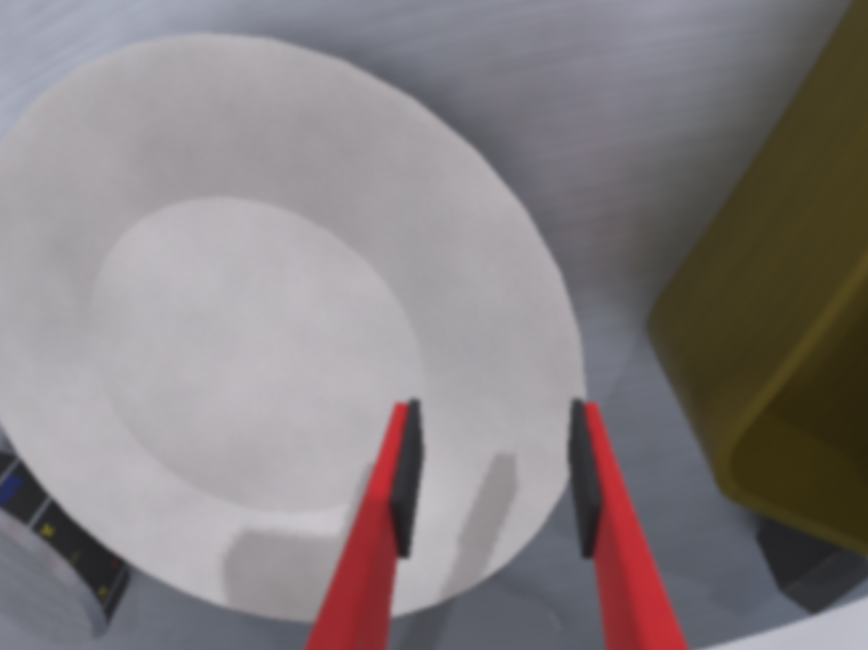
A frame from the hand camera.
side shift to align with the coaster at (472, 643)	Left by 0.9 cm.
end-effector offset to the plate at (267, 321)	Left by 5.8 cm / up by 0.2 cm / forward by 3.8 cm.
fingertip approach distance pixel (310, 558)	3.1 cm.
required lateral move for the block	Right.
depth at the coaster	20.5 cm.
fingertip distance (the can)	17.2 cm.
